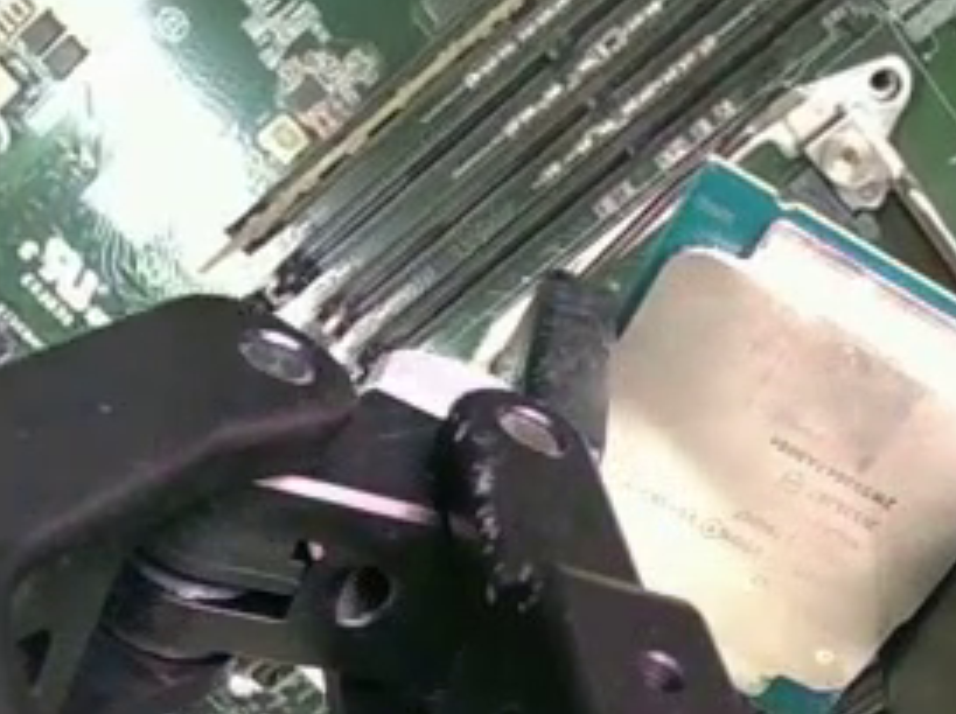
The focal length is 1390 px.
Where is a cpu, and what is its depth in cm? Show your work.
Position in the image: (835, 460)
Edge pixels: (614, 348), (952, 561)
Size in pixels = sqrt((952 - 614)^2 + (561 - 348)^2) = 400 px
Physical size ≈ 4.2 cm
Distance from the camera = focal length * physical size / size in pixels = 1390 * 4.2 / 400 = 14.6 cm
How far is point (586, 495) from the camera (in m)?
0.106
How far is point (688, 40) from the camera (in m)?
0.232
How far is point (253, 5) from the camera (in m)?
0.231
